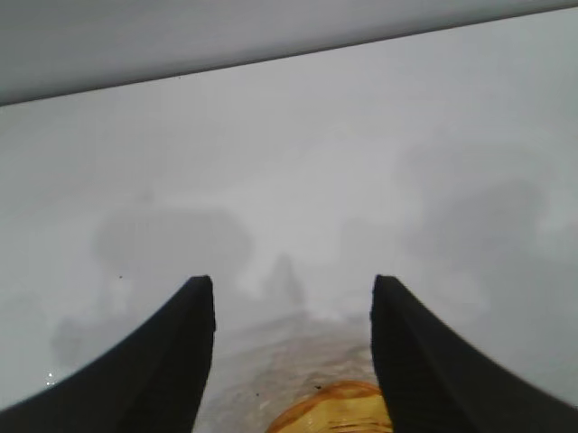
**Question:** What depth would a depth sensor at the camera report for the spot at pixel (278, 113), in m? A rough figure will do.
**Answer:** It's about 0.32 m away.

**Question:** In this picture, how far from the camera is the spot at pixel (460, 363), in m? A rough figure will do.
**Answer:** That's 0.08 m.

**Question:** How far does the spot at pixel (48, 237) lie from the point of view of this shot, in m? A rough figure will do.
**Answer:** 0.28 m or so.

